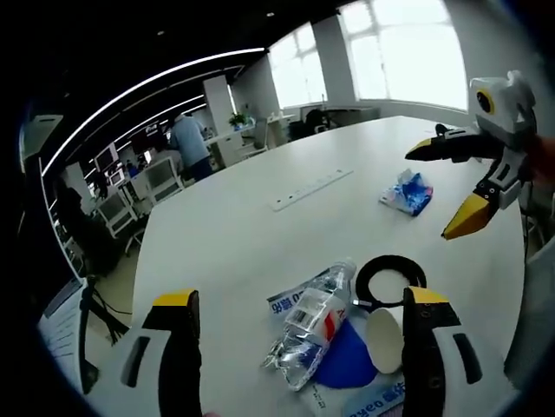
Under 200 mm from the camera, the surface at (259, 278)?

no

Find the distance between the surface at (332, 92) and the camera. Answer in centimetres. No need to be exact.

About 263 cm from the camera.

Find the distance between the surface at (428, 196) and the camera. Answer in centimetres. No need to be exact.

Roughly 36 cm.

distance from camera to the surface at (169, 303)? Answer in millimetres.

Roughly 76 mm.

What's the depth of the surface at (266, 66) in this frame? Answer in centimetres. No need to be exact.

It's 353 cm away.

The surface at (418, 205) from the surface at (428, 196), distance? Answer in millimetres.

Somewhere around 60 mm.

